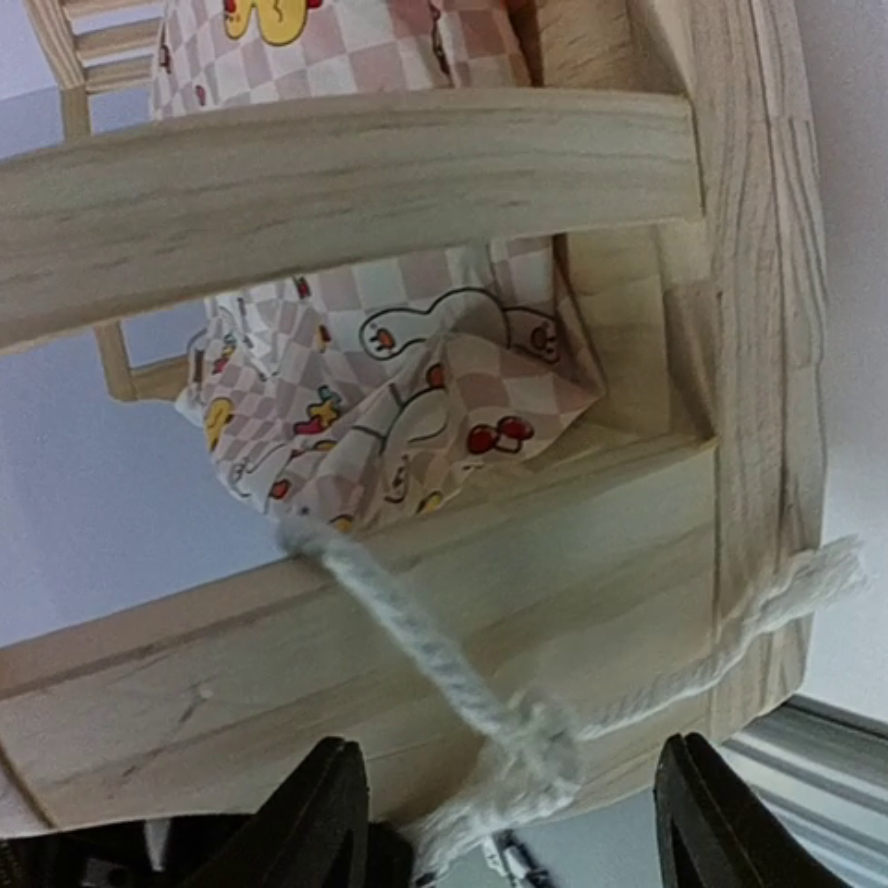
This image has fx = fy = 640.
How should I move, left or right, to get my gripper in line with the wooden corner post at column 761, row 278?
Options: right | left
right
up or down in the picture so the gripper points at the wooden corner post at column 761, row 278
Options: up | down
up
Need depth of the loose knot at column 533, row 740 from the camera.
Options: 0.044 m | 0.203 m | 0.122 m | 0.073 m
0.122 m
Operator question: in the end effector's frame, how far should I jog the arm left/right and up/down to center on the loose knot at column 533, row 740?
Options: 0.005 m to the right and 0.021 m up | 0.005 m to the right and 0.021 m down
0.005 m to the right and 0.021 m down
